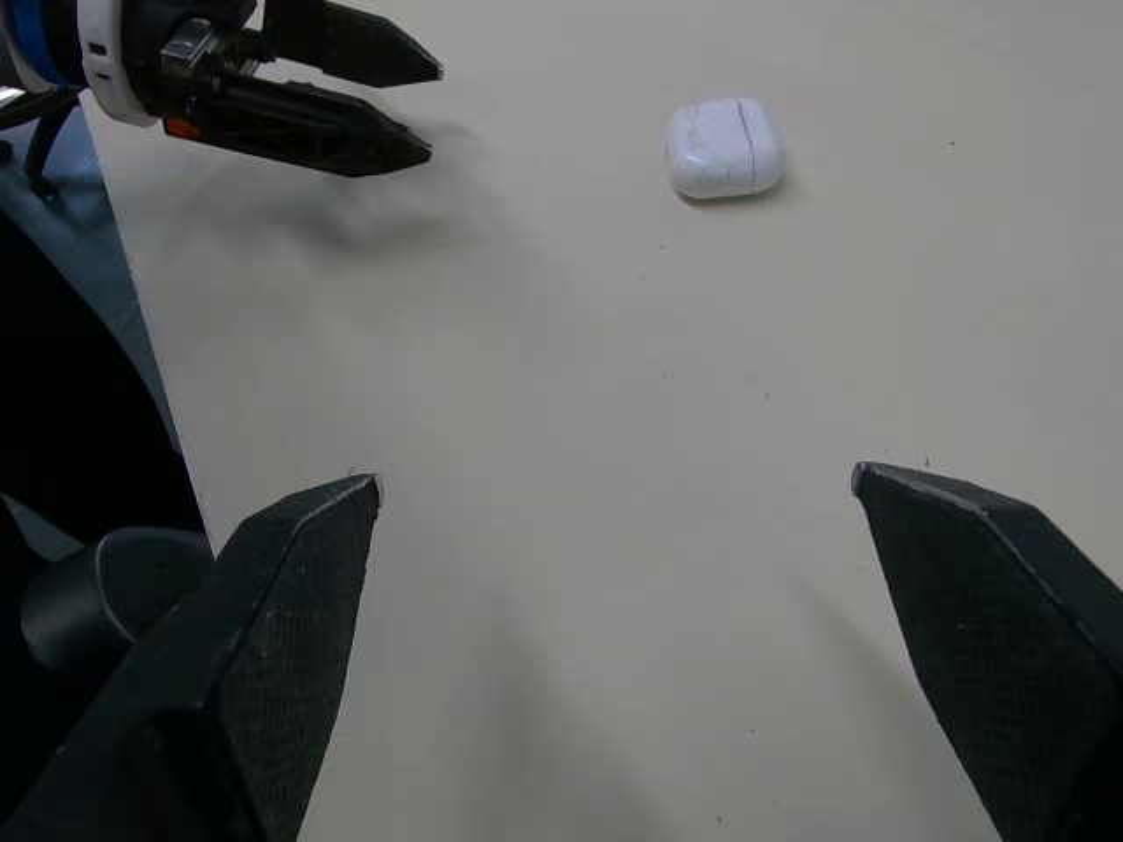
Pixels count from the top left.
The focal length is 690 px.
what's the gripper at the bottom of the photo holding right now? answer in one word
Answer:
nothing
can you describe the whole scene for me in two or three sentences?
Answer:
a pair of dark gripper fingers is open over a plain, pale table, with a small white case lying towards the back. another black gripper reaches in from the top left. past the left edge of the table there are some dark shapes and a bluish floor.
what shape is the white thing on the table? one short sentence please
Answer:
it's a small, rounded rectangle with smooth, curved corners.
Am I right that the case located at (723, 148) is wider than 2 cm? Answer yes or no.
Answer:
Yes
